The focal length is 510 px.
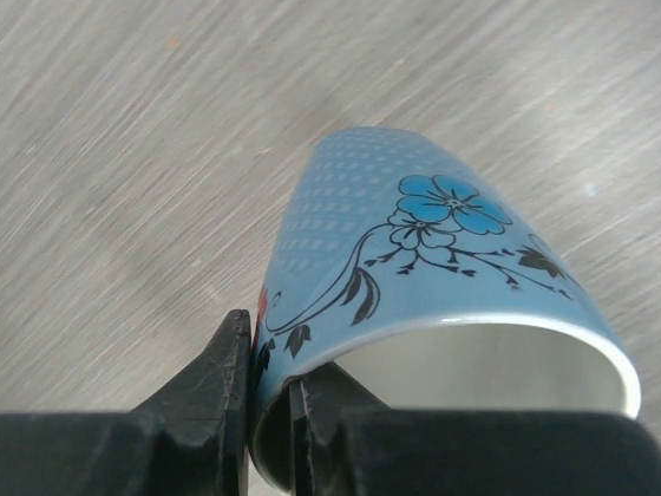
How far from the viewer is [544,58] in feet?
0.985

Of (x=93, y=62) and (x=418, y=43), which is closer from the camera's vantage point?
(x=418, y=43)

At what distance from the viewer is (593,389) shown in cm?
12.3

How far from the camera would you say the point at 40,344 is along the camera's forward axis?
15.93 inches

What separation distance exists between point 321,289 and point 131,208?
295 mm

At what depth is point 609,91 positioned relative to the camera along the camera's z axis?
0.299 meters

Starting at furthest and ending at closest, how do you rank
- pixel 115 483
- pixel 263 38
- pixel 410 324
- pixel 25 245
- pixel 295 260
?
pixel 25 245, pixel 263 38, pixel 295 260, pixel 410 324, pixel 115 483

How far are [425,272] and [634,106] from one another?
26.0 cm

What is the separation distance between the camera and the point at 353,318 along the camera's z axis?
0.318 feet

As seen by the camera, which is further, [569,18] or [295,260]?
[569,18]

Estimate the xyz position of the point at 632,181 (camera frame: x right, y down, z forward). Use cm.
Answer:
(17.0, -3.8, 30.8)

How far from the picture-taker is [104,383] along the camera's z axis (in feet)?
1.320

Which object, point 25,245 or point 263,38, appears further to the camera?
point 25,245

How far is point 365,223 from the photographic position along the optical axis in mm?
117

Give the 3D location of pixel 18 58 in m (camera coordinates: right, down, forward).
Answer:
(-0.224, -0.136, 0.349)

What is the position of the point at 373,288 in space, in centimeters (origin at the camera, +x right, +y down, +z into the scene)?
(0.8, 0.8, 10.1)

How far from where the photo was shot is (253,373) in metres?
0.111

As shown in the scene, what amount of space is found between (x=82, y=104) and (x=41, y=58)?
0.043m

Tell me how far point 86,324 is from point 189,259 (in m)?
0.111

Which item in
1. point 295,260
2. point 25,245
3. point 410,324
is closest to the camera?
point 410,324

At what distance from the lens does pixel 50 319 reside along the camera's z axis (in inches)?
15.62

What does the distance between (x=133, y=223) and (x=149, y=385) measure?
13.3cm

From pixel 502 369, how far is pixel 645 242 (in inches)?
8.60
